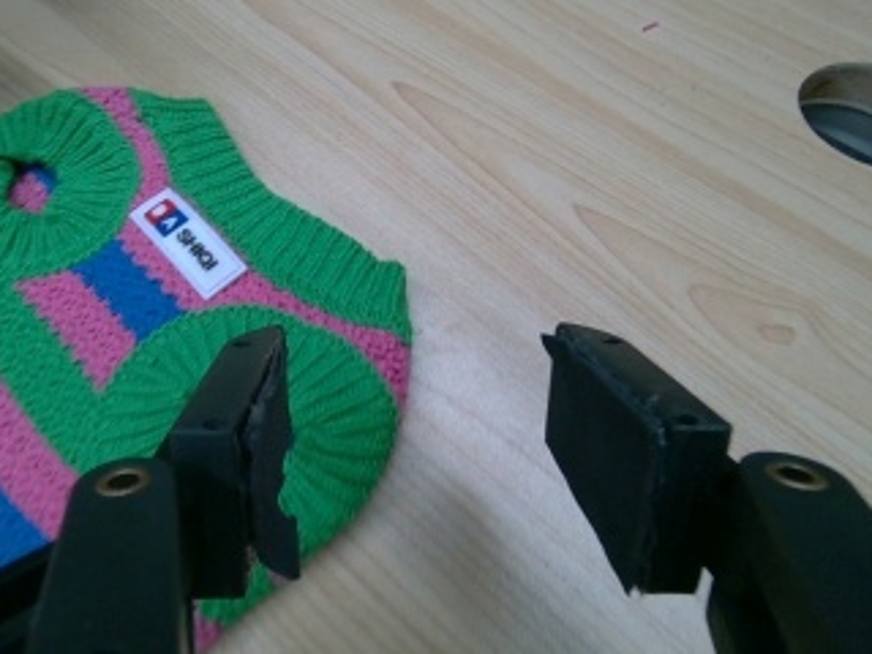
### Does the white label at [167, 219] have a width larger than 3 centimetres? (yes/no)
no

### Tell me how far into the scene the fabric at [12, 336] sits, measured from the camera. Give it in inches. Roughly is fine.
6 inches

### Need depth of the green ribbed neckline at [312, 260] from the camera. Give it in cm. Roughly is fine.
16 centimetres

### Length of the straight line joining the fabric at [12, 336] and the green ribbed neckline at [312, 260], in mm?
81 millimetres

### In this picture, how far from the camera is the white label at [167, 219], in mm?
167 millimetres

